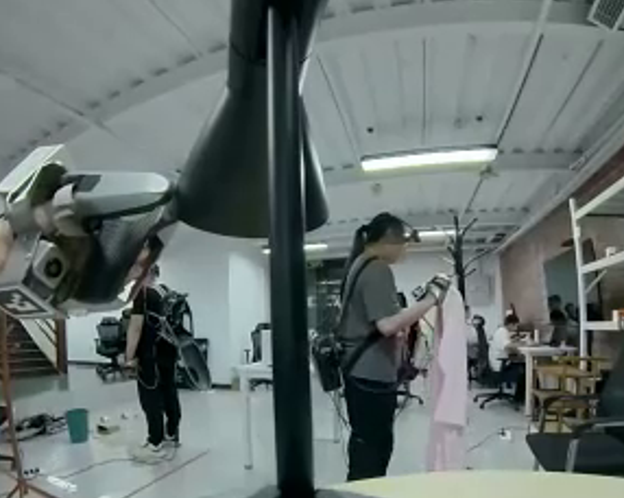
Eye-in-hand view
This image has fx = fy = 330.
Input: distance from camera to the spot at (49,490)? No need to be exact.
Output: 5 ft
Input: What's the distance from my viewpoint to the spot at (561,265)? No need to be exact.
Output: 10 ft
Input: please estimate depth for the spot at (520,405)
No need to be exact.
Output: 11 ft
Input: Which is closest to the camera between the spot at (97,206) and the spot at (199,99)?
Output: the spot at (97,206)
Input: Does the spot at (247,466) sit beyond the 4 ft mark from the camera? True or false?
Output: true
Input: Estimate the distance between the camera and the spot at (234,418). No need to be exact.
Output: 11 ft
